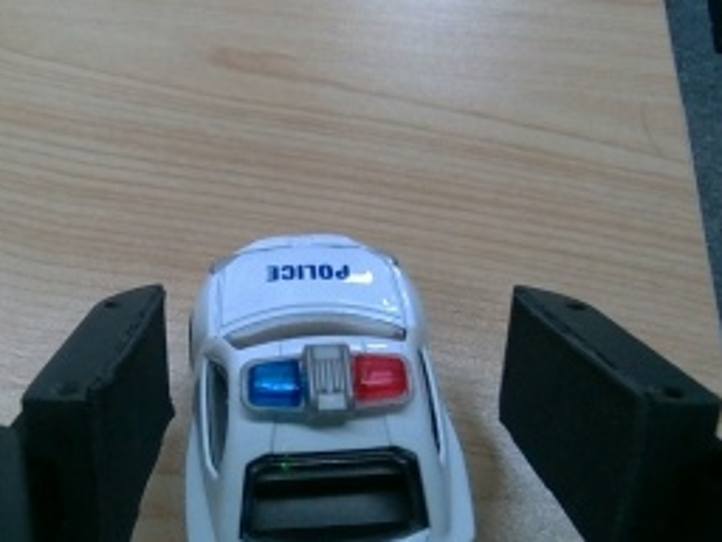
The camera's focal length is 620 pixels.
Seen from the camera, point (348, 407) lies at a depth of 3.0 inches.
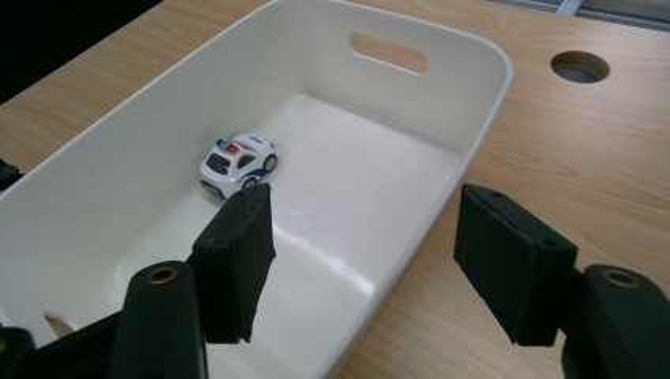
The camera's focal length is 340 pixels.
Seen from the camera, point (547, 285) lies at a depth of 2.7 inches.
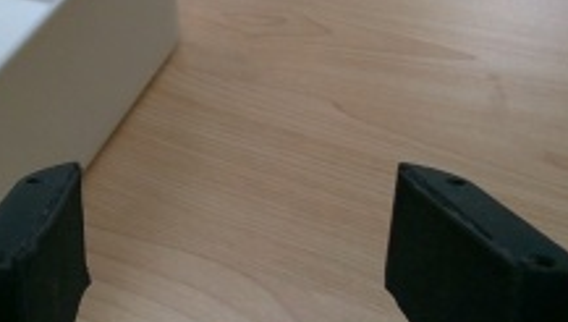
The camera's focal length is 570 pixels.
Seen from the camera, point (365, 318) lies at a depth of 8.4 inches.
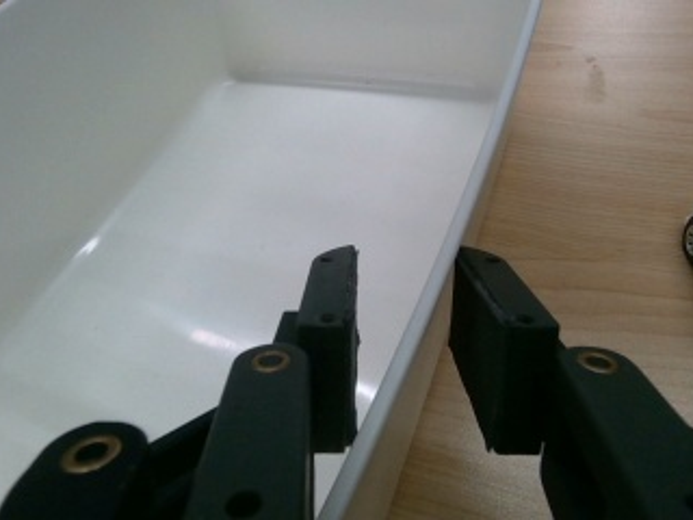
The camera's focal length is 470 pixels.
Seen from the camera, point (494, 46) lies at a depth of 9.0 inches.
